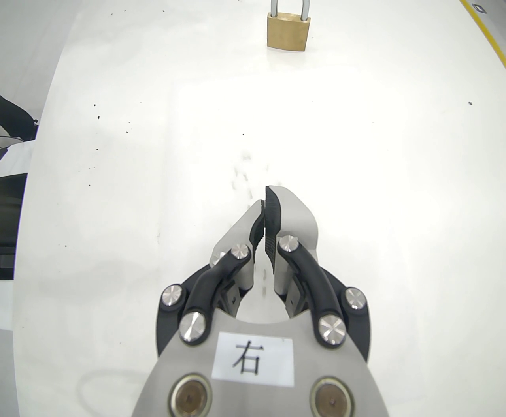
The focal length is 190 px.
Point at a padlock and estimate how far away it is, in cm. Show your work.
Location: (287, 29)
Edge pixels: (267, 25), (309, 25)
Span in pixels = 309 - 267 = 42 px
Real span ≈ 4.4 cm
Depth = focal length × real span / span in pixels = 190 × 4.4 / 42 = 19.9 cm
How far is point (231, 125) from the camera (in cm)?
18.5
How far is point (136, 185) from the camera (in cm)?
17.6
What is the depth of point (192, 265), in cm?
15.3
